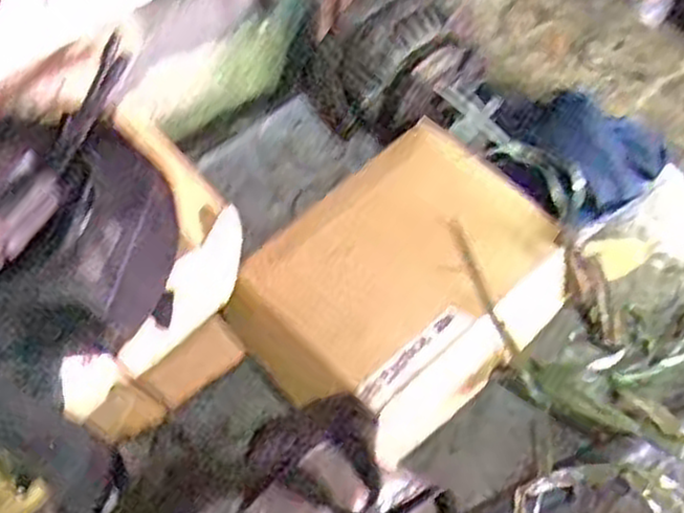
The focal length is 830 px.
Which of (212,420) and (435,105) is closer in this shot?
(212,420)

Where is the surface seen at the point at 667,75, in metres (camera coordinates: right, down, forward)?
(0.412, -0.229, 1.059)

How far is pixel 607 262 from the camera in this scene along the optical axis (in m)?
0.807

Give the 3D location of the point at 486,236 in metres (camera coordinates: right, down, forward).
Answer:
(0.139, -0.020, 0.802)

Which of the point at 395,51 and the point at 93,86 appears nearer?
the point at 93,86

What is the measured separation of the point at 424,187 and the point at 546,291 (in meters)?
0.166

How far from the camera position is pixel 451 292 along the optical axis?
0.792 meters

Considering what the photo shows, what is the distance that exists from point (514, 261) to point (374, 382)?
7.23 inches

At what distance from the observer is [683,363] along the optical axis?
836mm

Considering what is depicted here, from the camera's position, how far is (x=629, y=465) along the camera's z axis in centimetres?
77.1

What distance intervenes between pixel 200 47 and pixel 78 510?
509 mm

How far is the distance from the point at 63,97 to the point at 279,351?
0.307 metres

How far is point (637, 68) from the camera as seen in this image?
1.052 metres

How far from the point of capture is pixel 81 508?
27.29 inches

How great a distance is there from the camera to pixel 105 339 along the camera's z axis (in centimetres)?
66.9

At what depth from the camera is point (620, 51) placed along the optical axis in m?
1.060

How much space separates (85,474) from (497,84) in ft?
2.052

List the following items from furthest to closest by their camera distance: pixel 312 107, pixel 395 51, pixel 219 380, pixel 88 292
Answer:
pixel 312 107 > pixel 395 51 > pixel 219 380 > pixel 88 292

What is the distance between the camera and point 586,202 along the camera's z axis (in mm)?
881

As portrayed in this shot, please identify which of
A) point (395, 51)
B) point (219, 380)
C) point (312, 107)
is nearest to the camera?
point (219, 380)

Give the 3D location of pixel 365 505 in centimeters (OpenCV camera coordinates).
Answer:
(1.3, 13.9, 46.4)

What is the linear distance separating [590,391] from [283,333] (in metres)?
0.306

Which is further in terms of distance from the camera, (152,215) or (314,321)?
(314,321)
